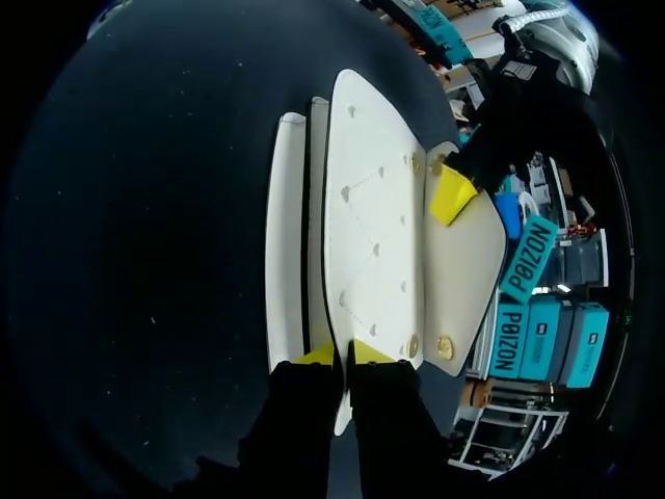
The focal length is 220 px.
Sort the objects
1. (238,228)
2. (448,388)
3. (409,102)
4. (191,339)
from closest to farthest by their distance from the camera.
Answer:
(191,339) < (238,228) < (409,102) < (448,388)

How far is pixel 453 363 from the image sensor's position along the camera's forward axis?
141 mm

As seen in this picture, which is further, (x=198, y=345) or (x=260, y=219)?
(x=260, y=219)

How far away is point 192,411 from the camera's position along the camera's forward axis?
84 mm

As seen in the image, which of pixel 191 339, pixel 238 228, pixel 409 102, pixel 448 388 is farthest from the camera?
pixel 448 388

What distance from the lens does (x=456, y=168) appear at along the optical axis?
0.13 meters

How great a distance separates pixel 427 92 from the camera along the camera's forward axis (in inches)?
14.00

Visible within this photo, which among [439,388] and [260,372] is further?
[439,388]

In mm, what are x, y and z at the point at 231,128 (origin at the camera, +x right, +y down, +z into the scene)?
(-73, -84, 110)

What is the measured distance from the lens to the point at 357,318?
0.364ft

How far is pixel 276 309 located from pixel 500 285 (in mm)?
927

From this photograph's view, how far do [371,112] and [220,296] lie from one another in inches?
5.56

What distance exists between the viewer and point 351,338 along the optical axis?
107mm

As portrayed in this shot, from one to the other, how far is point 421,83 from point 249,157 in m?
0.44

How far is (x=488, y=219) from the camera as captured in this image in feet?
0.39

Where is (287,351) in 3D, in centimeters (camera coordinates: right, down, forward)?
(-3.6, 5.9, 12.8)

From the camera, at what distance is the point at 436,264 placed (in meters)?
0.16

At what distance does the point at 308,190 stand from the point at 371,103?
7.1cm

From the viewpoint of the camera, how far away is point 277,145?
132 millimetres

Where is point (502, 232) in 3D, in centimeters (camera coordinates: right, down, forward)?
(9.8, -1.6, 11.0)

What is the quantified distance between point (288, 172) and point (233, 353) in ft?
0.39

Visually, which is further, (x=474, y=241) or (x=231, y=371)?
(x=474, y=241)

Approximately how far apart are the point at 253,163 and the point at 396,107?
234 mm
